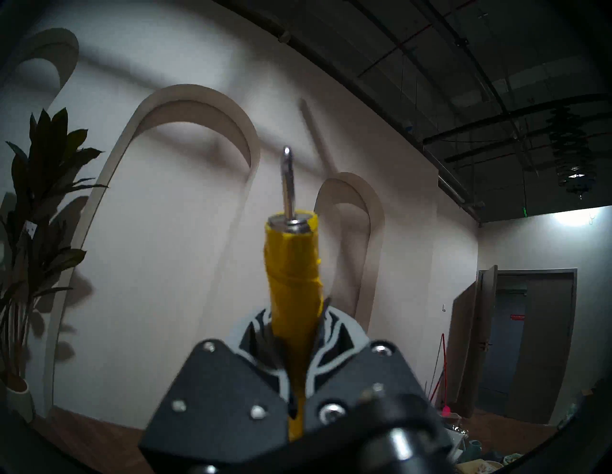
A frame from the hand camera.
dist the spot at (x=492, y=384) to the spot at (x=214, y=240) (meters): 5.94
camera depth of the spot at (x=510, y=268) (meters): 3.20
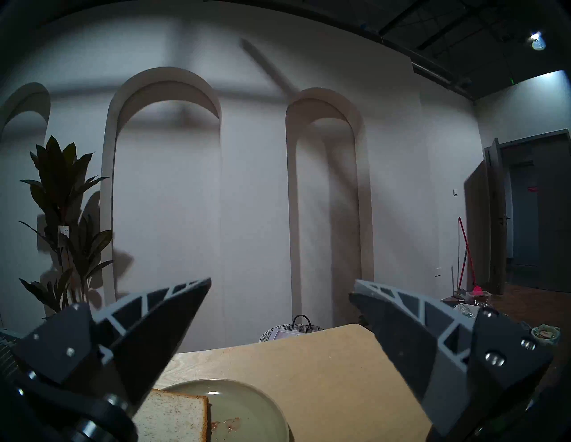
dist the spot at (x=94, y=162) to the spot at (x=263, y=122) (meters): 1.21
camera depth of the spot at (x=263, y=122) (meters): 1.62
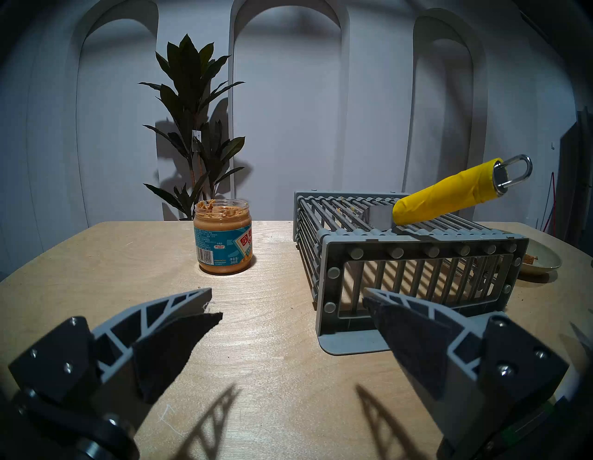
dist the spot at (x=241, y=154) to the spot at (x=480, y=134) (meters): 2.02
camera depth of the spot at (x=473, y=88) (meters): 1.66
